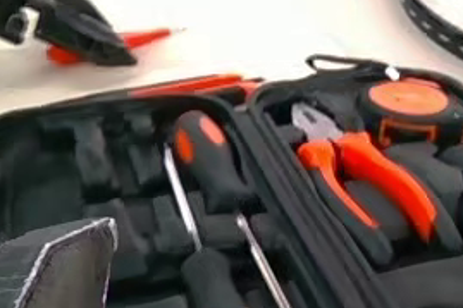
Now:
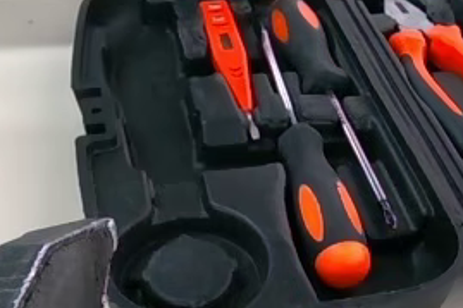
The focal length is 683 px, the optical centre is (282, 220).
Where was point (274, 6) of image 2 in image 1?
[178, 124]
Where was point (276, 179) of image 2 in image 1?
out of view
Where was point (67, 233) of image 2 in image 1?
on the gripper
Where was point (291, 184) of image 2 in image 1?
out of view
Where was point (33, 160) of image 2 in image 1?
out of view
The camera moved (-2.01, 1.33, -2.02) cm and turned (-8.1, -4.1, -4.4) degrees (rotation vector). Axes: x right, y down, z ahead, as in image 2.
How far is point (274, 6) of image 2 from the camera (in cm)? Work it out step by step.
Match in image 1: (178, 124)
Lens distortion: small
Without the rotation = (178, 124) rotated by (8.1, 4.1, 4.4) degrees = (237, 18)
Disparity in x = 237 - 274 = -37 px
Pixels from centre = 237 - 282 = -45 px
Depth = (focal length * move right - pixels from centre * move ahead) / disparity = (683 * (-2.01) - (-45) * (-2.02)) / (-37) = (-1372.83 - 90.9) / (-37) = -1463.73 / (-37) = 39.6 cm
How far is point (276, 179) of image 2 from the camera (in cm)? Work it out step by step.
Match in image 1: out of view, so can't triangulate
Estimated depth ≈ 28.3 cm
